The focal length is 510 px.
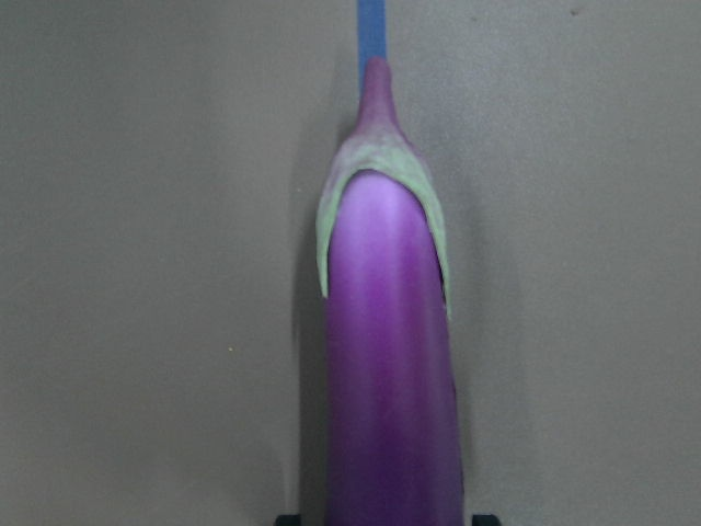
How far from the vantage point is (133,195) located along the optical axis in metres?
0.173

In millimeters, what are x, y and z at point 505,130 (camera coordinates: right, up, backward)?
(55, 47, -179)

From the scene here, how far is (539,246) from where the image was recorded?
176 millimetres

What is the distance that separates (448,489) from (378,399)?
0.099 feet

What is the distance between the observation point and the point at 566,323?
0.569 feet

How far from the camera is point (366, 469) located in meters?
0.133

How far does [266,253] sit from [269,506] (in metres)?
0.083

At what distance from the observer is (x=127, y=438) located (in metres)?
0.166

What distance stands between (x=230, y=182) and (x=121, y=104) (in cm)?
4.7

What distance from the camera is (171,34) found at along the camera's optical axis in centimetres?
17.9

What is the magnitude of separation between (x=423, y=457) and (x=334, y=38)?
5.55 inches

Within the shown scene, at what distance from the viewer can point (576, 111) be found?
18.1 cm

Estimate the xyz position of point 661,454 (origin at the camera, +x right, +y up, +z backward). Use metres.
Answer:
(0.105, -0.064, -0.170)

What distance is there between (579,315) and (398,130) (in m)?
0.089

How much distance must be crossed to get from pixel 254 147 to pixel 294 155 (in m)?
0.014

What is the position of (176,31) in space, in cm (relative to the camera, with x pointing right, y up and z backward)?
(-6.1, 8.2, -17.9)

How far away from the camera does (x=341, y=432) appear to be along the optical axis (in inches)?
5.46

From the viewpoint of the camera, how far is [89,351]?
16.8 cm
